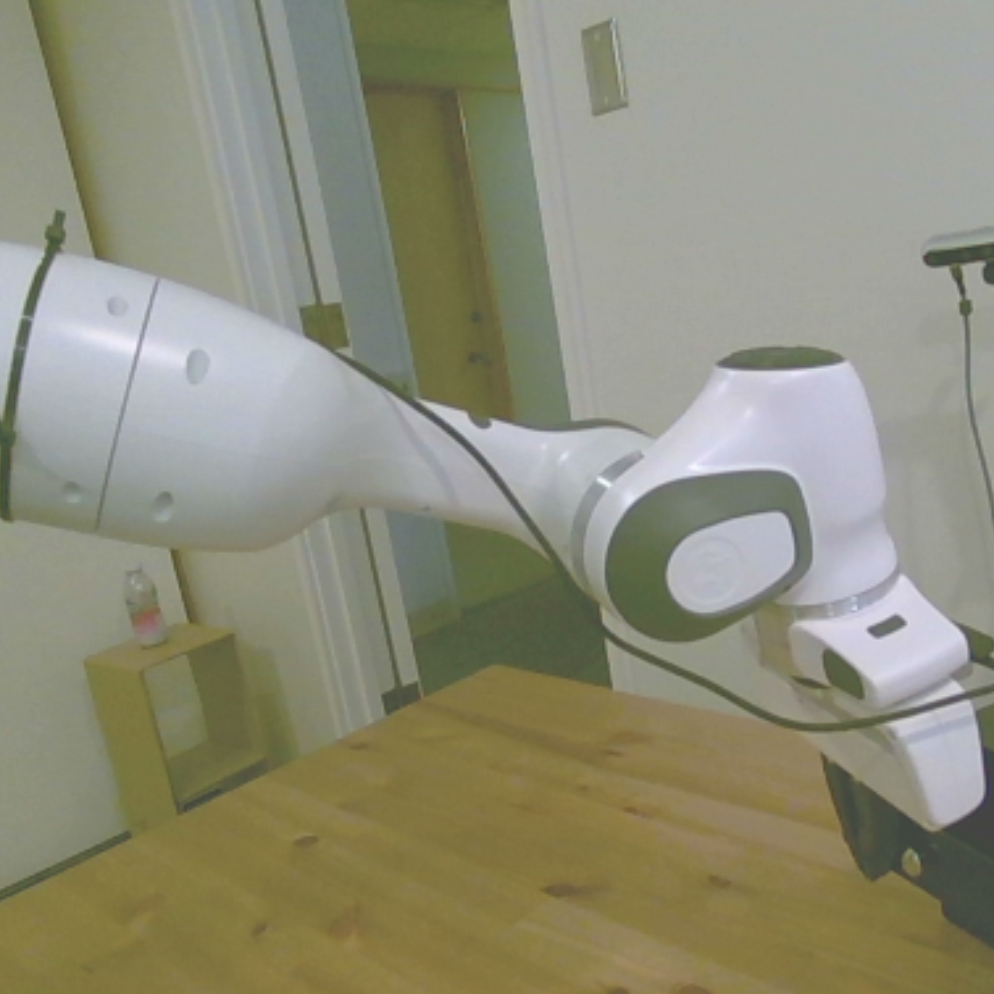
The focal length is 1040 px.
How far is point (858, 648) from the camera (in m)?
0.542
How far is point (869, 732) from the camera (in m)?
0.580
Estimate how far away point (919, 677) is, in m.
0.528
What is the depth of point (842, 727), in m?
0.602
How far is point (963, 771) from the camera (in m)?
0.542
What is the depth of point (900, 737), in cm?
53.1
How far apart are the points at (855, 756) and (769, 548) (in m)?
0.162
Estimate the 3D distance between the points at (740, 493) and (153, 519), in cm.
25.6
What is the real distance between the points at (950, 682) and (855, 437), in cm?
13.8
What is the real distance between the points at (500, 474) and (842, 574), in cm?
19.5
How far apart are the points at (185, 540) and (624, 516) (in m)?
0.192
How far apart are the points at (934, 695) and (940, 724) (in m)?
0.015
